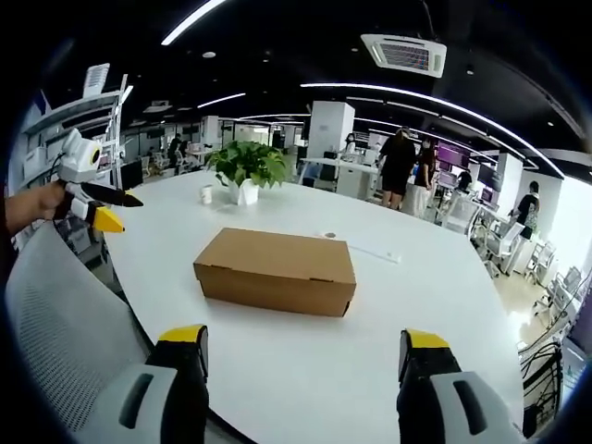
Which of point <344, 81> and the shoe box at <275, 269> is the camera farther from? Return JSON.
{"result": "point <344, 81>"}

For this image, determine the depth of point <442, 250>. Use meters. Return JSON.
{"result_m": 0.672}

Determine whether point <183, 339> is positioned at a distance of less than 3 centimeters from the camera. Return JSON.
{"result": false}

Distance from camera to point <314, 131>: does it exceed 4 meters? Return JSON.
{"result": true}

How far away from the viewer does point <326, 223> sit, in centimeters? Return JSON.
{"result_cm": 77.8}

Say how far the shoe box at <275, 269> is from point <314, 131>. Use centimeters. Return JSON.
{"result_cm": 595.7}

